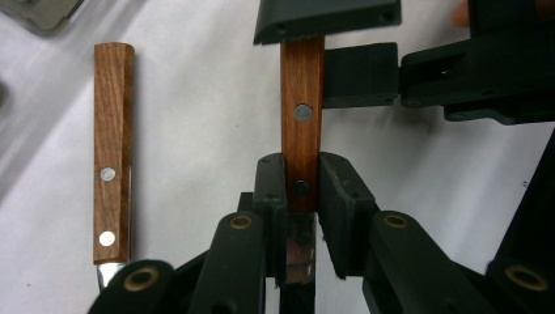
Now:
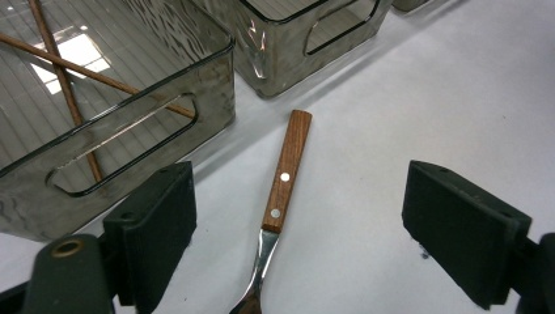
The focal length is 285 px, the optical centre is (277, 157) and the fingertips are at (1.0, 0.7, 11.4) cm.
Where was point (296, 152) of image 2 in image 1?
[116, 124]
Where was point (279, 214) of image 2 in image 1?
[113, 238]
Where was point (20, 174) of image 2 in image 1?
out of view
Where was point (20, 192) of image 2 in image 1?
out of view
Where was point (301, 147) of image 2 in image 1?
[124, 109]
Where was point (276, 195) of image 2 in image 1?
[102, 209]
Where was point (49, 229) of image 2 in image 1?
out of view
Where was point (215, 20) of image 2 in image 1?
out of view
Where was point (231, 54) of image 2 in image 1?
out of view
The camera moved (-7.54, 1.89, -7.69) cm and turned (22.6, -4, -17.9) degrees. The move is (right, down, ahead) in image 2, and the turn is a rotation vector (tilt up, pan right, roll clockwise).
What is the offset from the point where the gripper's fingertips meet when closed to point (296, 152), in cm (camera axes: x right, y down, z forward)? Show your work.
In image 1: (116, 124)
Lens distortion: small
With the camera's turn undone = (116, 124) rotated by (-22.6, 4, 17.9) degrees = (141, 192)
Shift in x = 141 − 296 = -155 px
Pixels from centre = 141 − 277 = -136 px
Depth = (focal length × move right − pixels from centre × move ahead) ÷ shift = (285 × (-7.54) − (-136) × (-7.69)) ÷ (-155) = (-2148.9 − 1045.84) ÷ (-155) = -3194.74 ÷ (-155) = 20.6 cm
Right of the camera = (x − centre x) × depth ÷ focal length = (296 − 277) × 20.6 ÷ 285 = 1.4 cm
Down from the camera = (y − centre y) × depth ÷ focal length = (152 − 157) × 20.6 ÷ 285 = -0.4 cm
Offset = (right, down, depth) − fingertips = (1.4, -0.4, 20.6) − (1.0, 0.7, 11.4) = (0.4, -1.1, 9.2) cm
Between the fingers? no
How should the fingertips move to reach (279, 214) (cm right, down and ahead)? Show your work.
In image 1: (113, 238)
Lens distortion: small
With the camera's turn undone = (113, 238) rotated by (-22.6, 4, 17.9) degrees = (76, 308)
Shift in x = 76 − 279 = -203 px
Pixels from centre = 76 − 277 = -201 px
Depth = (focal length × move right − pixels from centre × move ahead) ÷ shift = (285 × (-7.54) − (-201) × (-7.69)) ÷ (-203) = (-2148.9 − 1545.69) ÷ (-203) = -3694.59 ÷ (-203) = 18.2 cm
Right of the camera = (x − centre x) × depth ÷ focal length = (279 − 277) × 18.2 ÷ 285 = 0.1 cm
Down from the camera = (y − centre y) × depth ÷ focal length = (214 − 157) × 18.2 ÷ 285 = 3.6 cm
Offset = (right, down, depth) − fingertips = (0.1, 3.6, 18.2) − (1.0, 0.7, 11.4) = (-0.9, 2.9, 6.8) cm
Between the fingers? no
